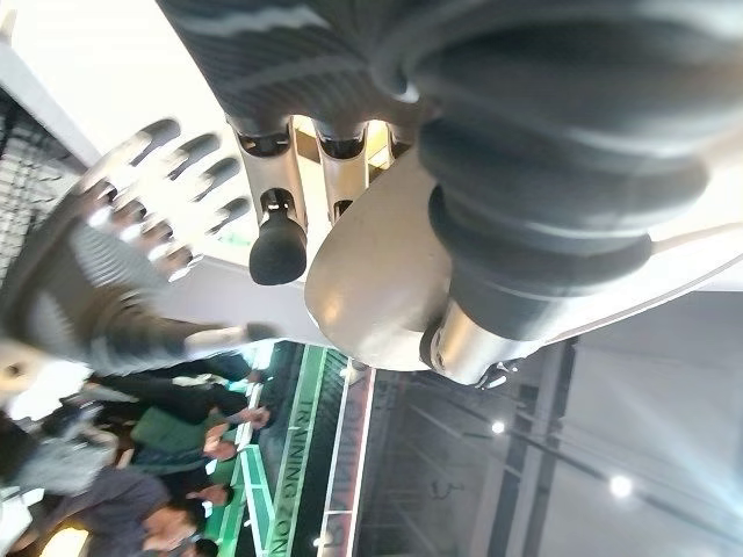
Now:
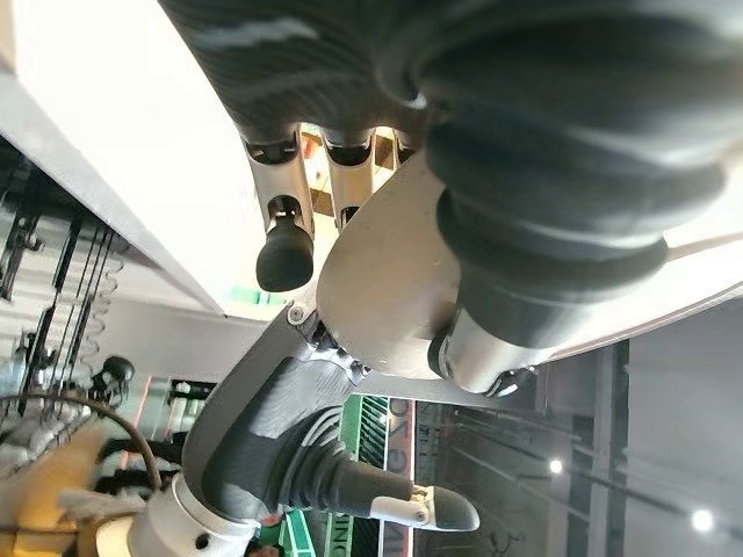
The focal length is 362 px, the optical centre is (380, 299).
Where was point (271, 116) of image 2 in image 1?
on the gripper
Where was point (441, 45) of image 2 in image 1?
on the gripper
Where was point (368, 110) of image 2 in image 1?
on the gripper
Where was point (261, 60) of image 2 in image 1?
on the gripper
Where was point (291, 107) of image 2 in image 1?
on the gripper
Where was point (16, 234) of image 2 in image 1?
out of view
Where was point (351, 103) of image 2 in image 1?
on the gripper
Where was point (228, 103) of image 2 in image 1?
on the gripper
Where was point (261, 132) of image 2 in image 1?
on the gripper
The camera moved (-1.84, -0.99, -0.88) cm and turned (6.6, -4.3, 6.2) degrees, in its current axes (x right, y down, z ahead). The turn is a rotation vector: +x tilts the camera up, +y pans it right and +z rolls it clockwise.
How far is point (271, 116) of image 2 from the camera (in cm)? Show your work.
In image 1: it moves with the camera, so can't triangulate
Depth: about 8.7 cm
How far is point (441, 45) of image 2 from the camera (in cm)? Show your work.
In image 1: it moves with the camera, so can't triangulate
Depth: about 5.3 cm
